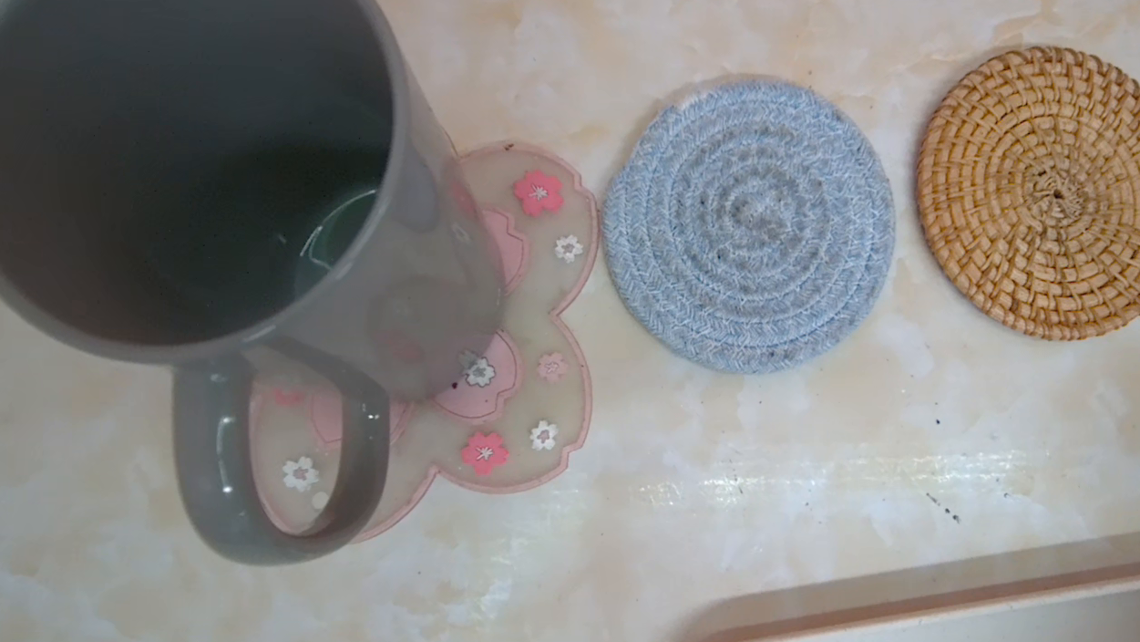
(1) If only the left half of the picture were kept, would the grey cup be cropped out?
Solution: No.
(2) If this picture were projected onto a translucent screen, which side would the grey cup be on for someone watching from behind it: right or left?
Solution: Right.
